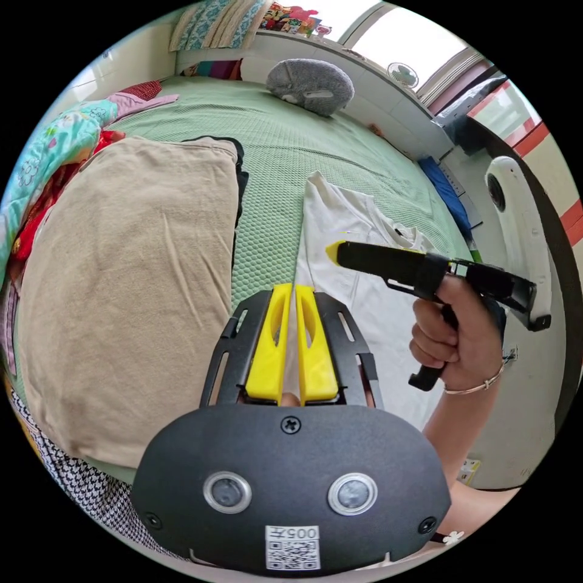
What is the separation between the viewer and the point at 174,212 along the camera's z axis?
116 millimetres

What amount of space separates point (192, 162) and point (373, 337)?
0.329m

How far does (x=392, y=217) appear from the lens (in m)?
0.357

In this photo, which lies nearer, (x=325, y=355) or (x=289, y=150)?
(x=325, y=355)

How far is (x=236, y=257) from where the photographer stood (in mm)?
196

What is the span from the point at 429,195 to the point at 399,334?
0.918 meters

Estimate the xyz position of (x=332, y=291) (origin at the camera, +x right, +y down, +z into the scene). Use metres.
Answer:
(0.054, -0.006, 0.234)

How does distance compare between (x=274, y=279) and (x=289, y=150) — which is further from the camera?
(x=289, y=150)

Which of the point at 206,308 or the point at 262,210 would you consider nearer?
the point at 206,308

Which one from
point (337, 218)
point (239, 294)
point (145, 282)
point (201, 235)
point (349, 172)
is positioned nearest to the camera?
point (145, 282)

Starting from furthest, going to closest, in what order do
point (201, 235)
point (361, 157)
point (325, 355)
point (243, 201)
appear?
1. point (361, 157)
2. point (243, 201)
3. point (201, 235)
4. point (325, 355)

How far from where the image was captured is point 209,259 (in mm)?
130

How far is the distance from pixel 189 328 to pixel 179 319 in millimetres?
11

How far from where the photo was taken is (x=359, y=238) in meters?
0.283

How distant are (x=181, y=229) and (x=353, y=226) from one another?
0.271 m

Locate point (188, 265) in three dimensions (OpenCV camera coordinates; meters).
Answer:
(-0.084, -0.025, 0.121)

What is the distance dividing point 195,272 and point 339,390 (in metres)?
0.129

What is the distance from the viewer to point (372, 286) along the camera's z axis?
267 millimetres

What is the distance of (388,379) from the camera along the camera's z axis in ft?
0.767

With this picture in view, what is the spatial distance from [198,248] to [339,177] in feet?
1.213

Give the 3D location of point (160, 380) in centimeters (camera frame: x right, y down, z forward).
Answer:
(-10.4, 6.6, 9.9)

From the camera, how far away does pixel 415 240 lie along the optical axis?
36.3 cm

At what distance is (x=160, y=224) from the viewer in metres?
0.108
